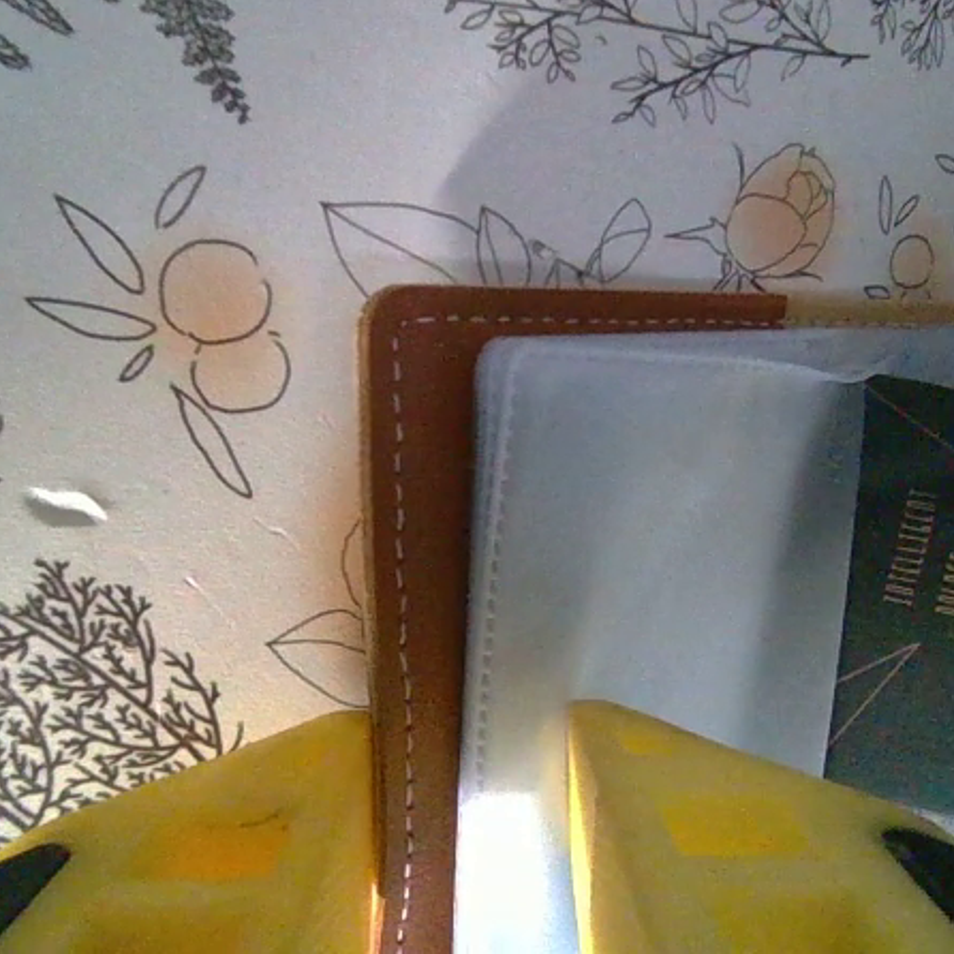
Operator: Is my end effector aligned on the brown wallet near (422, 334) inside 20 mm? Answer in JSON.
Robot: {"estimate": false}
